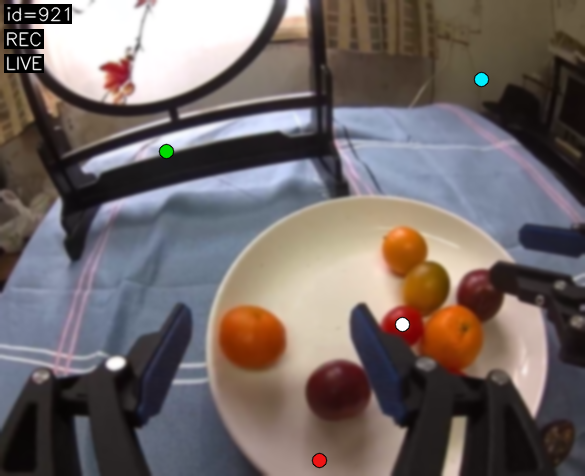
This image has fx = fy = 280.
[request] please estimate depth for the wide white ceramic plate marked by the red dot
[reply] The z-distance from the camera to the wide white ceramic plate marked by the red dot is 12 centimeters.
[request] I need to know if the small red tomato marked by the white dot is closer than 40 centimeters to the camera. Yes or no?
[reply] Yes
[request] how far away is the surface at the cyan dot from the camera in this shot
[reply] The depth at the surface at the cyan dot is 88 centimeters.
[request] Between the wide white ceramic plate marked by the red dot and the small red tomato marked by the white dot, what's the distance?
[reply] From the wide white ceramic plate marked by the red dot to the small red tomato marked by the white dot it is 10 centimeters.
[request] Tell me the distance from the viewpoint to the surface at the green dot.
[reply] Seen from the camera, the surface at the green dot lies at a depth of 43 centimeters.
